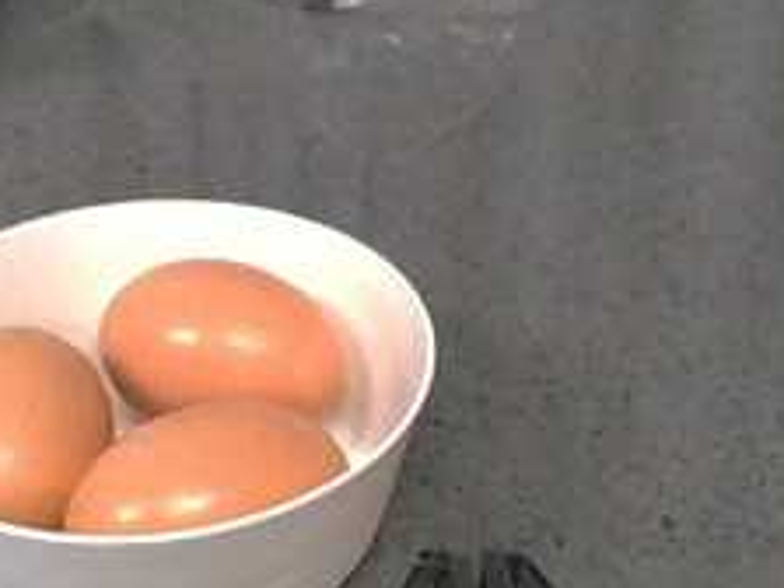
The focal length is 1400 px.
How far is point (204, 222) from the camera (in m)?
0.327
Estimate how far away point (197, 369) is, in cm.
30.2
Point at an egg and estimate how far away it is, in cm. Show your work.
Pixel: (208, 463)
Edge pixels: (72, 498), (326, 434)
Apparent size = √((326 - 72)² + (498 - 434)²) = 262 px
Physical size ≈ 5.0 cm
Distance = focal length · physical size / apparent size = 1400 · 5.0 / 262 = 26.7 cm
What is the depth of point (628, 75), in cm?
51.8
